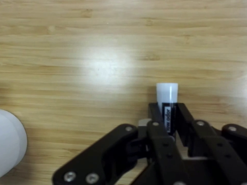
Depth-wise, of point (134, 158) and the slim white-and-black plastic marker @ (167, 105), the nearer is point (134, 158).
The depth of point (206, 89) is 169 millimetres.
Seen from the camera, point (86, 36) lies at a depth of 181 millimetres.
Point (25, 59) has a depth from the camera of 190 millimetres.
